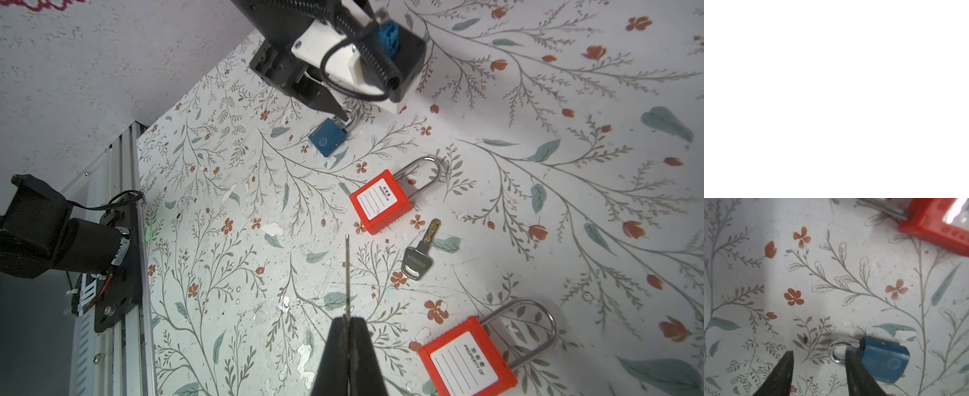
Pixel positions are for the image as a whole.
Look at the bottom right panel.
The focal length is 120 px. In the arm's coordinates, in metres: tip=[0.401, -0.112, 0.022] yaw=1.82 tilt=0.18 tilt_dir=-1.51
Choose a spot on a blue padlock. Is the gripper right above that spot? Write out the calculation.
Blue padlock: pixel (885, 361)
Going straight down, the gripper lands at: (822, 337)
Offset right in the picture: about 0.053 m
Offset up in the picture: about -0.001 m
Picture right, in the arm's axes = (cos(yaw), sin(yaw)) = (cos(1.82), sin(1.82)) = (-0.247, 0.969)
Picture up, in the arm's axes = (-sin(yaw), cos(yaw)) = (-0.969, -0.247)
Move = offset right * picture right + offset up * picture up = 0.053 * (-0.247, 0.969) + (-0.001) * (-0.969, -0.247) = (-0.012, 0.052) m
New position = tip + move = (0.401, -0.112) + (-0.012, 0.052) = (0.389, -0.060) m
Length of the move = sqrt((-0.012)^2 + 0.052^2) = 0.053 m
Lined up (within 0.02 m)? 0.053 >= 0.02, so no
